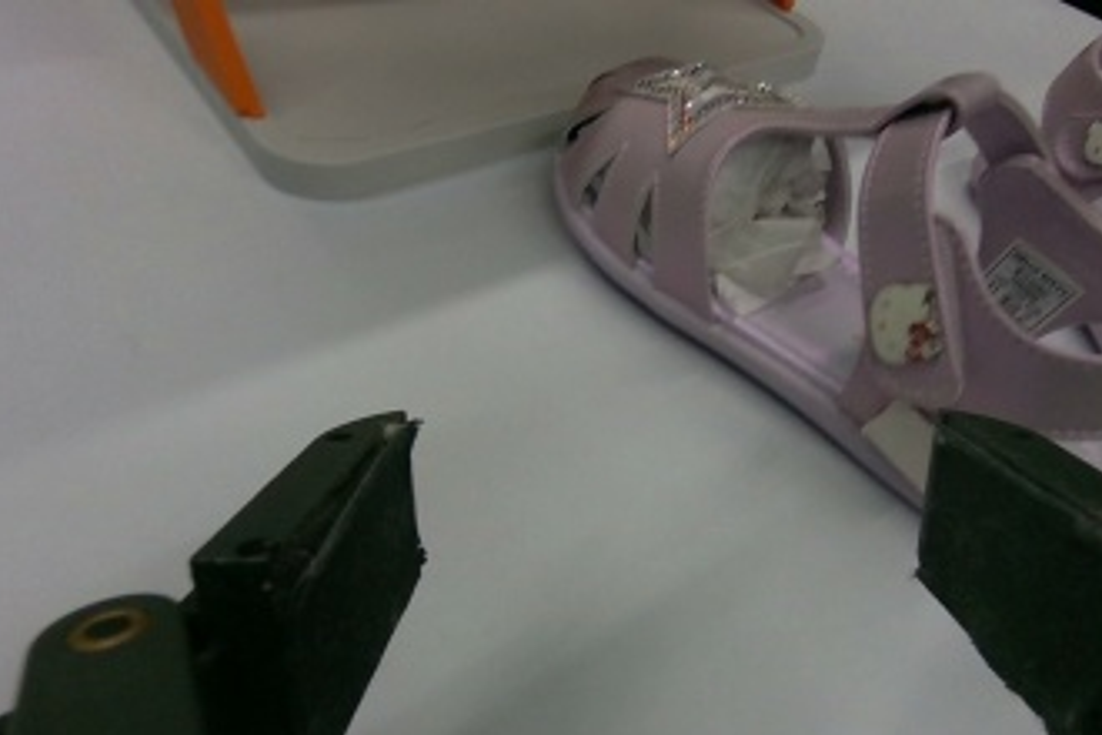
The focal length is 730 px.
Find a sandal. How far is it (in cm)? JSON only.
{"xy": [946, 352], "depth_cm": 13.7}
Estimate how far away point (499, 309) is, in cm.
19.2
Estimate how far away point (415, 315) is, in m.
0.185
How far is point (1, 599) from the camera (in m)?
0.126
